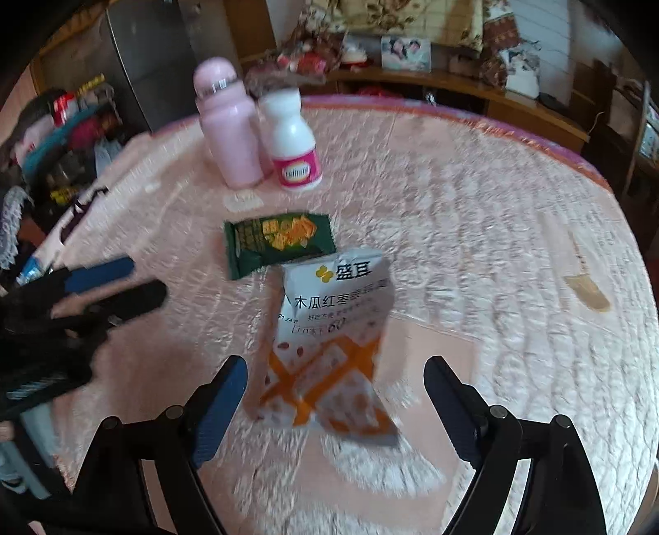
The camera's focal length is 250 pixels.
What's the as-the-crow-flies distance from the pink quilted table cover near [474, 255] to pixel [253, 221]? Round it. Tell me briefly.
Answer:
Around 18 centimetres, point to point.
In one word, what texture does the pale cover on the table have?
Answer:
Quilted
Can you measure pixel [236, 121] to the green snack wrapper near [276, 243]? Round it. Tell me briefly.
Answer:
roughly 16 centimetres
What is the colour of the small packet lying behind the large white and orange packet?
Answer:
The small packet is dark green.
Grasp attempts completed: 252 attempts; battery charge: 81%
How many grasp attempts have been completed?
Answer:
A total of 252 grasp attempts have been completed.
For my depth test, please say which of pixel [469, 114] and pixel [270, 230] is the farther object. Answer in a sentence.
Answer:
I'd go with pixel [469, 114].
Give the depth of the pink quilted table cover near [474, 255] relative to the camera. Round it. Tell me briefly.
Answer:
Around 19 centimetres.
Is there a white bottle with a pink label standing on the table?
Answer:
Yes, a white bottle with a pink label is standing on the table.
